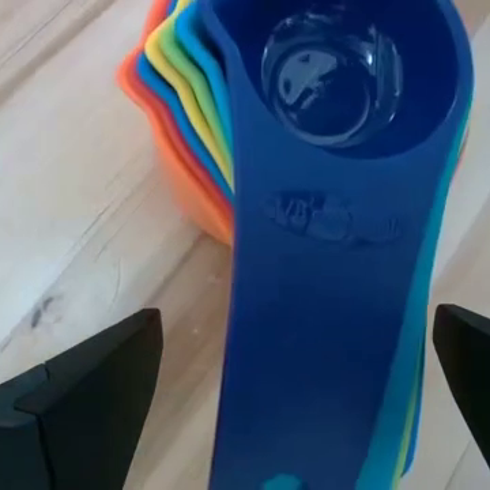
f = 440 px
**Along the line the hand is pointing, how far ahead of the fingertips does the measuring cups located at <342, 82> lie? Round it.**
0.01 m in the pointing direction.

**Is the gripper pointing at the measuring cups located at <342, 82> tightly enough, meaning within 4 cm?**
no

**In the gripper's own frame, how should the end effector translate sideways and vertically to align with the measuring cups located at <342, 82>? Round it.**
Go 0.01 m to the right and 0.06 m up.

